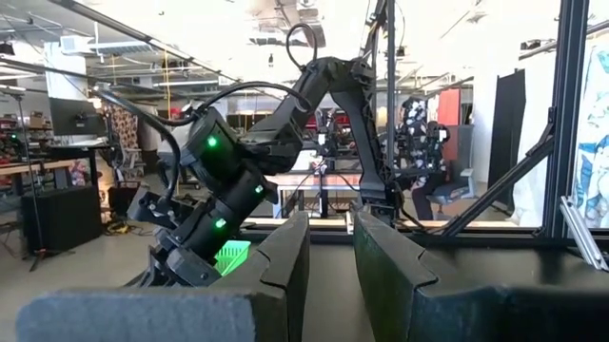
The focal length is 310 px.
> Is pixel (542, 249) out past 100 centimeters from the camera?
no
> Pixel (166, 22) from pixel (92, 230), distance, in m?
2.765 meters
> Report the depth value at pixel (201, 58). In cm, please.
473.7 centimeters
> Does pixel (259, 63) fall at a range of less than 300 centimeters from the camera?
no
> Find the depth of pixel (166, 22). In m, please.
4.051 meters
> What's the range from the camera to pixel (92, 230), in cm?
329.5 centimeters
